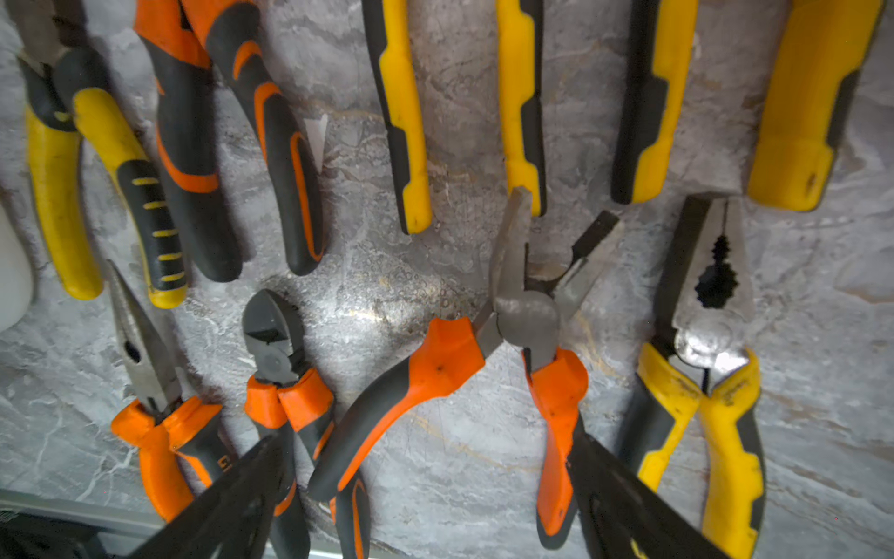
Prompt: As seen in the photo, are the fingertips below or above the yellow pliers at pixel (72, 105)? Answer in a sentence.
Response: In the photo, the fingertips are below the yellow pliers at pixel (72, 105).

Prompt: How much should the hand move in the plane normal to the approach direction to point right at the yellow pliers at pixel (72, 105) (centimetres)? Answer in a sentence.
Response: Go 13.9 centimeters to the left and 8.9 centimeters up.

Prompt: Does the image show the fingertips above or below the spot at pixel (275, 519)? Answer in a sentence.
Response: In the image, the fingertips are above the spot at pixel (275, 519).

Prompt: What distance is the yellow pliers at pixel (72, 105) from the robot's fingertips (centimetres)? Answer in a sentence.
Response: I estimate 17.9 centimeters.

